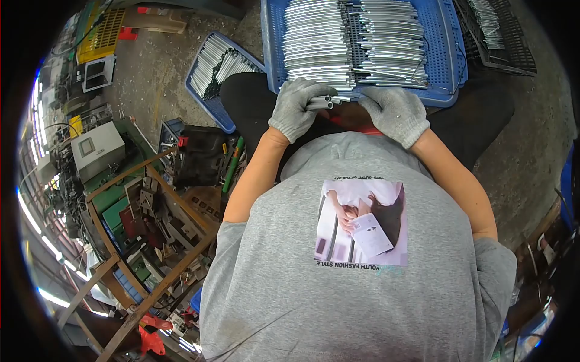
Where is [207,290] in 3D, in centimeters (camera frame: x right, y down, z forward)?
(-12.8, 14.8, 19.3)

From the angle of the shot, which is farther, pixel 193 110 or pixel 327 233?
pixel 193 110

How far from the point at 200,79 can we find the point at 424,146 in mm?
959

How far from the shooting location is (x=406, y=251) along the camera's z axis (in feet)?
0.49

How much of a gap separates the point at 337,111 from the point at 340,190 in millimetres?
628

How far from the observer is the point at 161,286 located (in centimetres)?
39.4

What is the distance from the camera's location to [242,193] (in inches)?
12.68

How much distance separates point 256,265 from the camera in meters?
0.18

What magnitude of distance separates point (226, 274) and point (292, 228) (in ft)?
0.38

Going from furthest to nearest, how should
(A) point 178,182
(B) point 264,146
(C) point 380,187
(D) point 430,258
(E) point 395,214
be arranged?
(A) point 178,182
(B) point 264,146
(C) point 380,187
(E) point 395,214
(D) point 430,258

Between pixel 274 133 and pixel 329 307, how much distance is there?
0.28 meters

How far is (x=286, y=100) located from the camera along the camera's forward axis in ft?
0.94

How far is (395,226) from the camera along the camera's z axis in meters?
0.17

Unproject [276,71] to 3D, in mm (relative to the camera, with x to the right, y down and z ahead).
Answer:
(-64, -259, 384)

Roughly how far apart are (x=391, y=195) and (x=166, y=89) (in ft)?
4.99

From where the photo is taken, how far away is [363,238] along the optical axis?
0.16m

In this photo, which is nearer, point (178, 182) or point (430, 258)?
point (430, 258)

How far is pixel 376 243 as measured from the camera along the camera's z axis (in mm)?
157

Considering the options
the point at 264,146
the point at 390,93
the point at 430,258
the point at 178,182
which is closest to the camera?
the point at 430,258

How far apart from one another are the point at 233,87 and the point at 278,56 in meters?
0.14

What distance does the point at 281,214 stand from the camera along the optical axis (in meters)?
0.21

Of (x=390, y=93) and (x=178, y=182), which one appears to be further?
(x=178, y=182)

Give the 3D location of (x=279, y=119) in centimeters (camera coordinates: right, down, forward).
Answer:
(-4.0, -10.2, 29.9)
